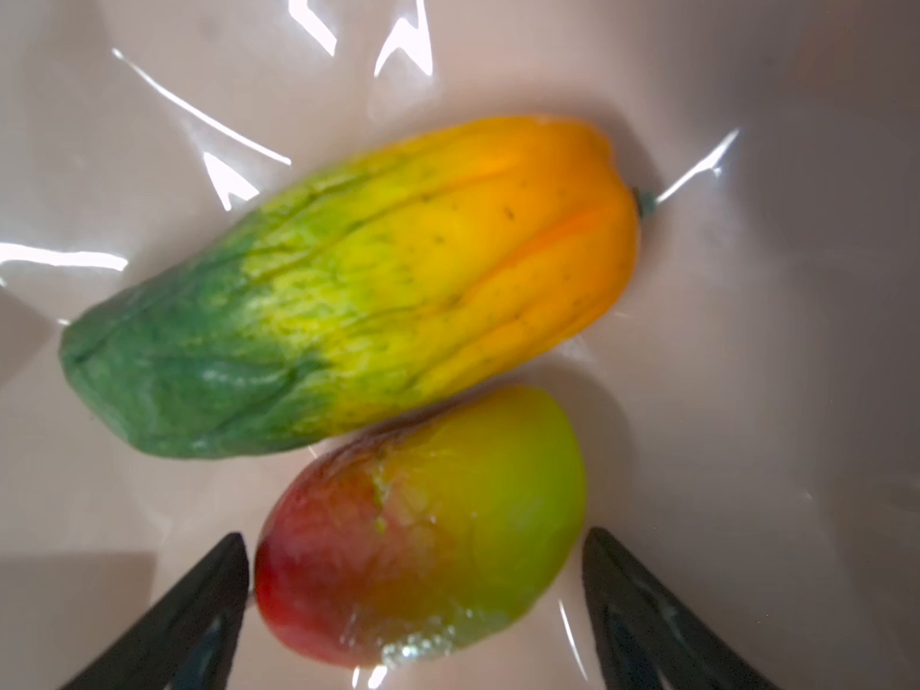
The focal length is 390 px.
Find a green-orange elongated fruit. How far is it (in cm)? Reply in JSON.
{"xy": [448, 253], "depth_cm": 5.9}
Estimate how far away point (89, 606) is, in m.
0.109
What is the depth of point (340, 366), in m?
0.065
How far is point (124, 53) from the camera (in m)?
0.079
